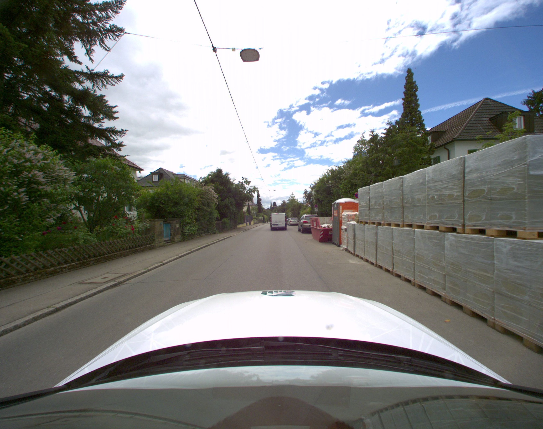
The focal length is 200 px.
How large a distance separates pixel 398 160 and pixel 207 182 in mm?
20643

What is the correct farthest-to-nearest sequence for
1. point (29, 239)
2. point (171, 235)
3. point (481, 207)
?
point (171, 235) → point (29, 239) → point (481, 207)

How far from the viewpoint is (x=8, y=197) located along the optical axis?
4.72 m

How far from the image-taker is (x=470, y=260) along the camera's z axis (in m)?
3.05

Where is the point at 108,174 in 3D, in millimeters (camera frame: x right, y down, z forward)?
(-6166, -1415, 7525)

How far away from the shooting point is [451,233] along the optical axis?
3.38m

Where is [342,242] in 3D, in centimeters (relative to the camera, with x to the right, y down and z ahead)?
(304, 128, 915)

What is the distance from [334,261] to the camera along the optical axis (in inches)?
264

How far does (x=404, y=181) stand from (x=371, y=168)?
31.5 ft

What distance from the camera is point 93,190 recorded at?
754 centimetres

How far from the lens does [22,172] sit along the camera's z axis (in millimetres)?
4782

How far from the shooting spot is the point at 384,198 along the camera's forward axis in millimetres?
5534

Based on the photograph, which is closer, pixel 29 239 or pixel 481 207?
pixel 481 207

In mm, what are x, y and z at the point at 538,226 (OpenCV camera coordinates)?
(3168, 161, 2448)

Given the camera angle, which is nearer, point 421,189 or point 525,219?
point 525,219

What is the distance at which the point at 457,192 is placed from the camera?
325 centimetres

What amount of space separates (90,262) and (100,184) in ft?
9.83

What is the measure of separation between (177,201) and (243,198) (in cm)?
1770

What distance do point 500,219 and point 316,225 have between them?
31.0 feet

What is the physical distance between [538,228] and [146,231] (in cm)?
1193

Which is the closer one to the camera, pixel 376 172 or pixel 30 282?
pixel 30 282

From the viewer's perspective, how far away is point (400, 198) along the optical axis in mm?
4864

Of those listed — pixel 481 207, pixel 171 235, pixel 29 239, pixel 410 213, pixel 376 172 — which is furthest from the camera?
pixel 376 172
